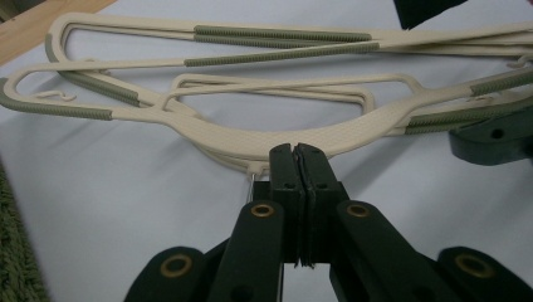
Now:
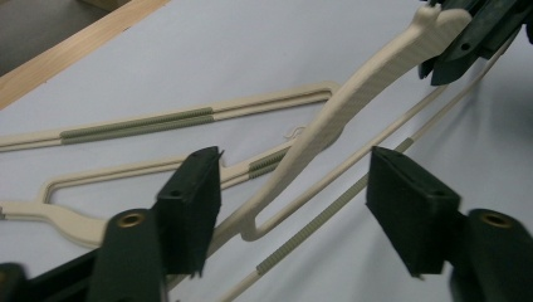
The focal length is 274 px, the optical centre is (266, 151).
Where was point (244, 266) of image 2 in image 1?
hidden
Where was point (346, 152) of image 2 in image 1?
out of view
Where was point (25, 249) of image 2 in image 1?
[155, 143]
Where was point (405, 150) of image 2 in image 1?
out of view
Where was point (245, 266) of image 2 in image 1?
hidden
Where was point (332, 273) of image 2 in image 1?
hidden
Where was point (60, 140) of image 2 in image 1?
[193, 35]
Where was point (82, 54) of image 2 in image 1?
out of view
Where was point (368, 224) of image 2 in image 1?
out of view
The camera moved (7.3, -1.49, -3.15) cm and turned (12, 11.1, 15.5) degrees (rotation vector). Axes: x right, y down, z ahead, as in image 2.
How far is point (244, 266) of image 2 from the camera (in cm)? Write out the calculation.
Same point in image 1: hidden, so can't triangulate
Depth by eye ≈ 19.9 cm
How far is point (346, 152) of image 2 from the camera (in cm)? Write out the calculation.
Same point in image 1: out of view, so can't triangulate
Depth by eye ≈ 25.4 cm
